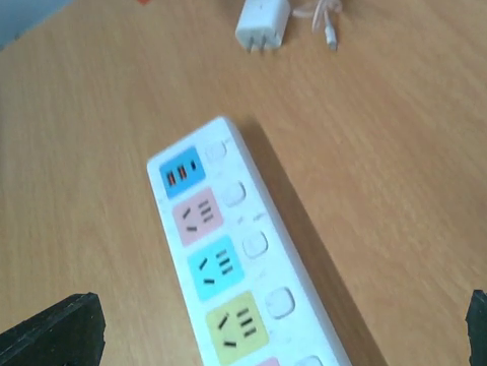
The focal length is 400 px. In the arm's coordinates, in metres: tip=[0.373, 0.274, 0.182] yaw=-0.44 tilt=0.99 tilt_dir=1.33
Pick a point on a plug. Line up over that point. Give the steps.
Plug: at (267, 9)
Where the gripper would land: (368, 364)
Offset right in the picture ≈ -0.056 m
Offset up in the picture ≈ 0.288 m
Picture right, in the arm's axes = (cos(yaw), sin(yaw)) = (cos(-0.44), sin(-0.44)) = (0.905, -0.426)
Picture up, in the arm's axes = (-sin(yaw), cos(yaw)) = (0.426, 0.905)
Move = offset right × picture right + offset up × picture up = -0.056 × (0.905, -0.426) + 0.288 × (0.426, 0.905) = (0.072, 0.284) m
Goal = tip + move = (0.373, 0.274) + (0.072, 0.284) = (0.445, 0.558) m
Distance to move = √(0.072² + 0.284²) = 0.293 m
Lined up before the move (within 0.02 m)? 0.293 ≥ 0.02, so no
